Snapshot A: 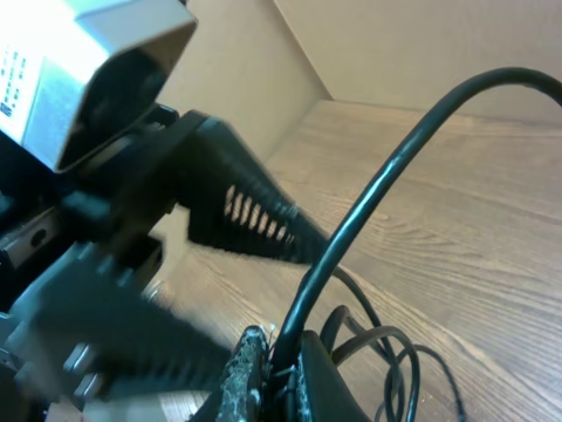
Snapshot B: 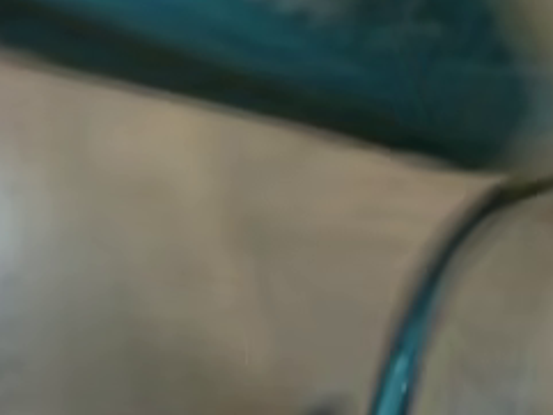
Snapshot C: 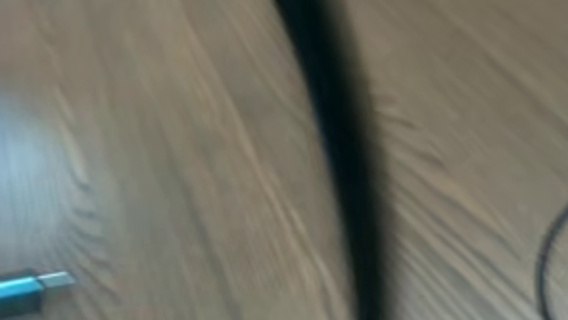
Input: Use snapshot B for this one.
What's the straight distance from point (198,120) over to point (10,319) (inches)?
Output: The straight-line distance between point (198,120) and point (10,319) is 8.5 in.
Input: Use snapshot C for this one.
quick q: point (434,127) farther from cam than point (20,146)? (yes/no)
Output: no
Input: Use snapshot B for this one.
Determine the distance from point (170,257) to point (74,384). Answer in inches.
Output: From point (170,257) to point (74,384) it is 4.3 in.
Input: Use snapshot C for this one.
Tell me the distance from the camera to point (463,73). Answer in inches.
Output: From the lens, point (463,73) is about 20.7 in away.
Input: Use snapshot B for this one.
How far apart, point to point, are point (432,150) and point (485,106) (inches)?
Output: The real-world distance between point (432,150) and point (485,106) is approximately 0.4 in.
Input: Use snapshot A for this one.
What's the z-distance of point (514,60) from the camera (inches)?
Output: Point (514,60) sits 21.9 in from the camera.
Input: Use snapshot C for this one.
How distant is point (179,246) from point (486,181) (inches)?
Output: A straight line from point (486,181) to point (179,246) would be 10.1 in long.
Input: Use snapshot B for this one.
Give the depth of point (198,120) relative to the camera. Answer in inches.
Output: Point (198,120) has a depth from the camera of 25.4 in.
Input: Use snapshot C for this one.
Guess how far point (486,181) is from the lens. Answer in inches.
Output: The camera is separated from point (486,181) by 18.2 in.
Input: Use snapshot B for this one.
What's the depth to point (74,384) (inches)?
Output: The photo places point (74,384) at a depth of 19.8 in.
